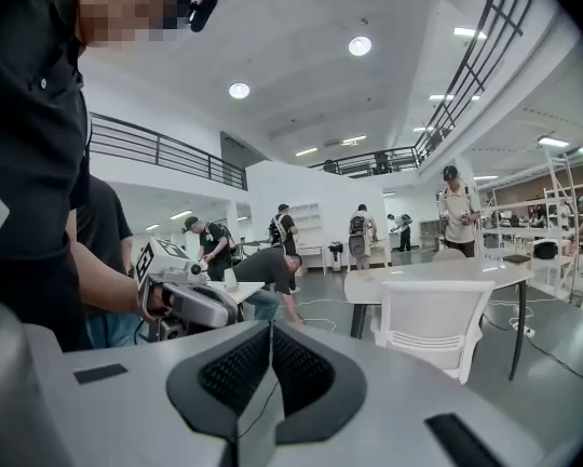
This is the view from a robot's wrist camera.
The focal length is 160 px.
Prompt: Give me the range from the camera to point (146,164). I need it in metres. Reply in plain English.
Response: Roughly 2.31 m.

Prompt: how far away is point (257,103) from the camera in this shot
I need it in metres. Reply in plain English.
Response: Depth: 4.82 m.

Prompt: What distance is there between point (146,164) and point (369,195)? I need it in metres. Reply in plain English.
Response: It's about 5.27 m.

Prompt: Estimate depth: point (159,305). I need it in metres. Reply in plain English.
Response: It's about 0.17 m away.

